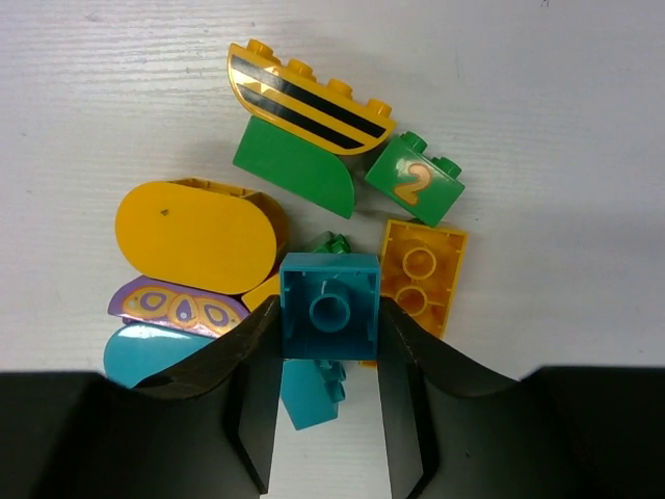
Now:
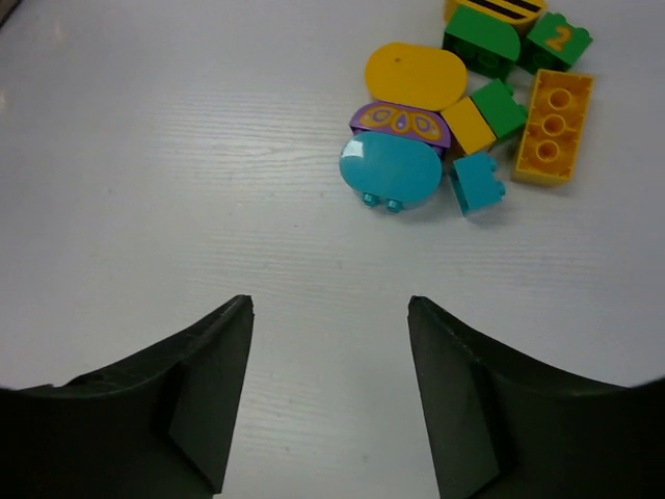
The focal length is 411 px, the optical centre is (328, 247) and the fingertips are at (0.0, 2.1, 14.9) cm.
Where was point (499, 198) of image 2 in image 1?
[335, 412]
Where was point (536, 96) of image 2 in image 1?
[386, 259]
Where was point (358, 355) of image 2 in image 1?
out of view
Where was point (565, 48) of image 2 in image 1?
[423, 201]
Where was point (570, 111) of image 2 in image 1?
[434, 284]
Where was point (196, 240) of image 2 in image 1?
out of view
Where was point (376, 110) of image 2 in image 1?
[144, 293]
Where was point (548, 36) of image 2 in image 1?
[396, 180]
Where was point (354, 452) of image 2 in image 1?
out of view
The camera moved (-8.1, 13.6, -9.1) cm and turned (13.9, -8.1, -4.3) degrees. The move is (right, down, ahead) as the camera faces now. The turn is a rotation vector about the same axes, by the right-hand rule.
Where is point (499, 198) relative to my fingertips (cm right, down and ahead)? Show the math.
Match in image 1: (335, 412)
Lens distortion: small
With the camera's turn undone = (335, 412) rotated by (-13.9, 8.1, 4.3) degrees = (381, 548)
Shift in y = 548 - 198 = 350 px
Pixels from centre = 548 - 247 = 301 px
Depth = (focal length · move down - pixels from centre · move ahead) / shift = (411 · 13.6 - 301 · (-9.1)) / 350 = (5589.6 - (-2739.1)) / 350 = 8328.7 / 350 = 23.8 cm
Right of the camera = (x - centre x) · depth / focal length = (499 - 328) · 23.8 / 411 = 9.9 cm
Down from the camera = (y - centre y) · depth / focal length = (198 - 247) · 23.8 / 411 = -2.8 cm
From the fingertips = (right, down, depth) - fingertips = (9.9, -2.8, 23.8) - (0.0, 2.1, 14.9) = (9.9, -4.9, 8.9) cm
Between the fingers? no
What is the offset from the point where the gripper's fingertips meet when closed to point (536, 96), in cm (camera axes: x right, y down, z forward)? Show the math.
Match in image 1: (386, 259)
Lens distortion: small
With the camera's turn undone = (386, 259) rotated by (-13.9, 8.1, 4.3) degrees = (446, 371)
Shift in y = 371 - 96 = 275 px
Pixels from centre = 371 - 247 = 124 px
Depth = (focal length · move down - pixels from centre · move ahead) / shift = (411 · 13.6 - 124 · (-9.1)) / 275 = (5589.6 - (-1128.4)) / 275 = 6718 / 275 = 24.4 cm
Right of the camera ≈ 12.5 cm
Down from the camera ≈ -9.1 cm
From the fingertips = (right, down, depth) - fingertips = (12.5, -9.1, 24.4) - (0.0, 2.1, 14.9) = (12.5, -11.2, 9.5) cm
Between the fingers? no
